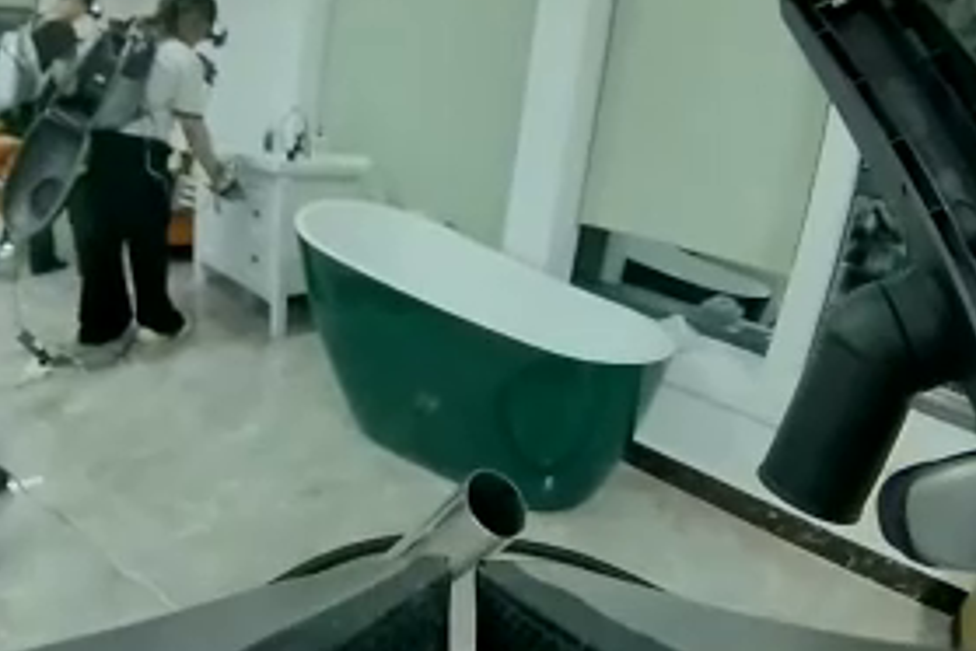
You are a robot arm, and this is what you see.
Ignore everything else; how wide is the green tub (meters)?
1.0 meters
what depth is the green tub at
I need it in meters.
1.3 meters
